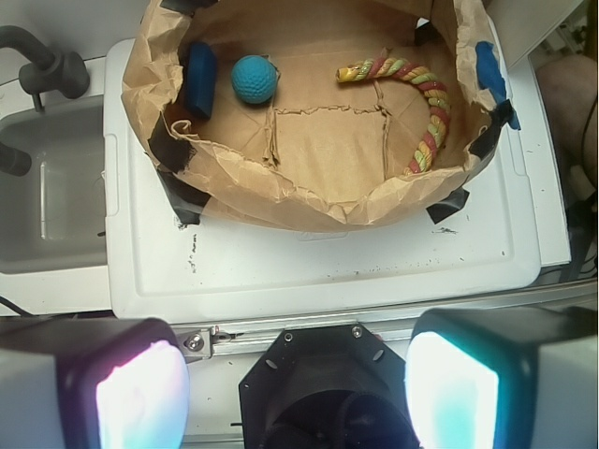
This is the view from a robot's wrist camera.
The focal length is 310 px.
[request] Along the viewing direction, how far away is the blue block at 201,77, in centimetres?
[reply] It's 27.1 centimeters away.
[request] Depth to the grey sink at 47,205, please. [centimetres]
[reply] 32.6 centimeters or so.
[request] Find the white lid. Give the pixel, then the depth in centimetres.
[reply] 328,262, 28.2 centimeters
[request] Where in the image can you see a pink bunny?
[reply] I'd need a view that shows the pink bunny, and this one doesn't.
